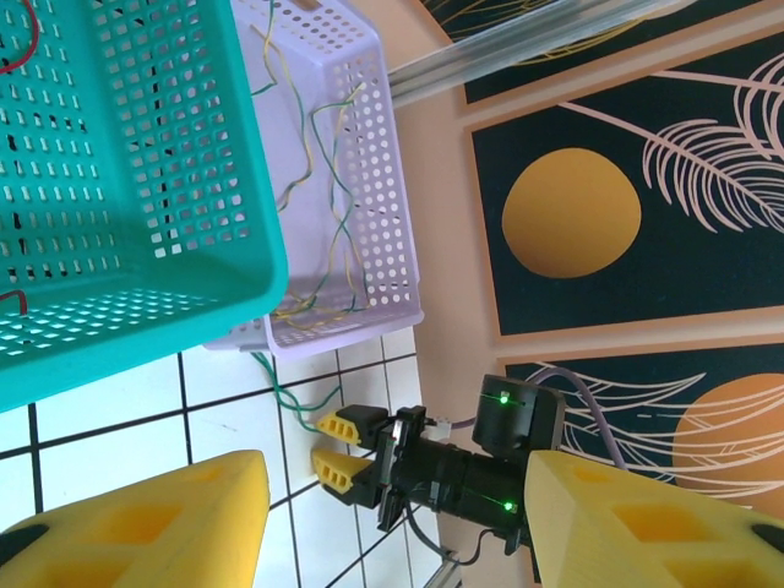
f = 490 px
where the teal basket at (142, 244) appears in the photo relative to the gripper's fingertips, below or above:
Above
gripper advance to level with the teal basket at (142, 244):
24.6 cm
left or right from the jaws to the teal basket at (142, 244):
Left
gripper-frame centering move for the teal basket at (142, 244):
Left: 17.5 cm, then down: 4.4 cm
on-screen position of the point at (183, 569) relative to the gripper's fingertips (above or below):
Below
